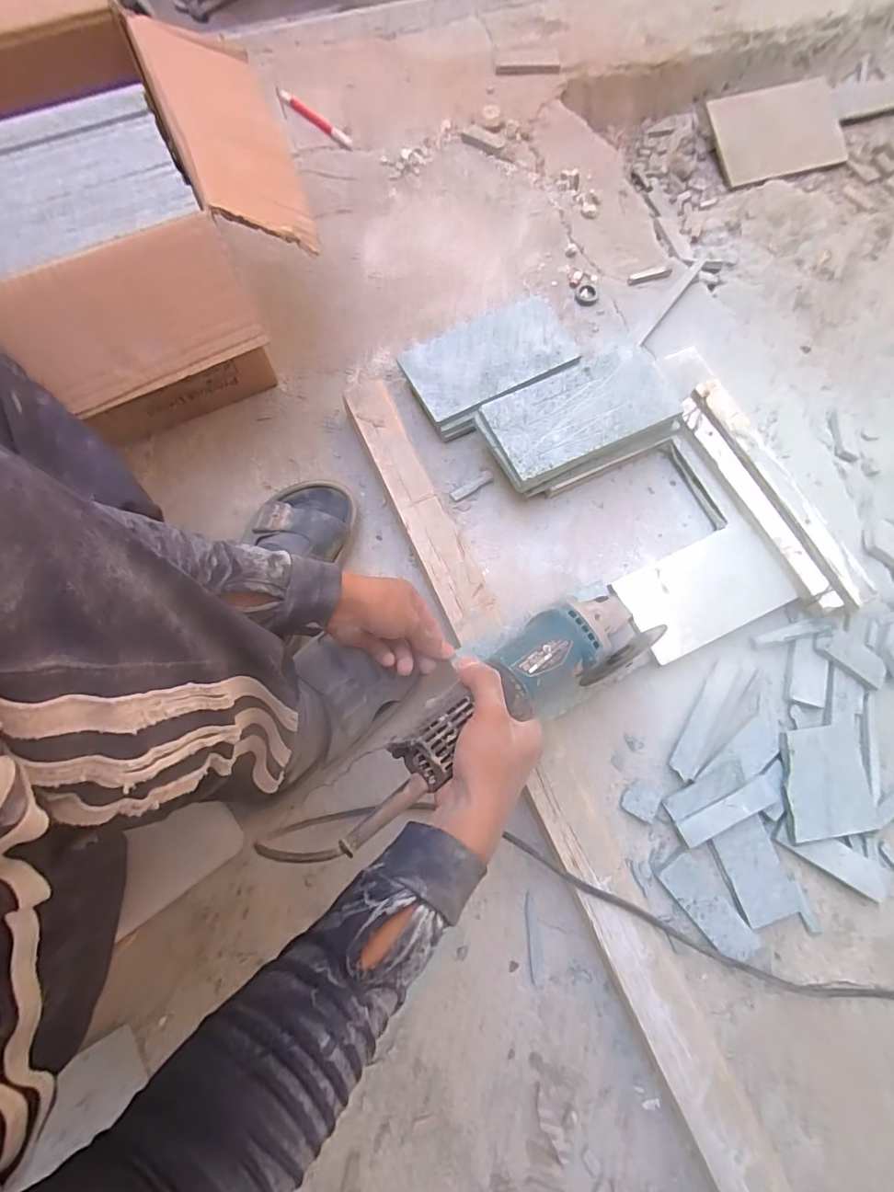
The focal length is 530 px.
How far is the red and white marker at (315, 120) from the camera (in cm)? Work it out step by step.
Edges: (277, 90), (353, 148)
Actual span across the view ≈ 14.1 cm
Span in the image = √((353 - 277)² + (148 - 90)²) = 96 px
Distance from the camera = focal length · actual span / span in the image = 530 · 14.1 / 96 = 77.8 cm
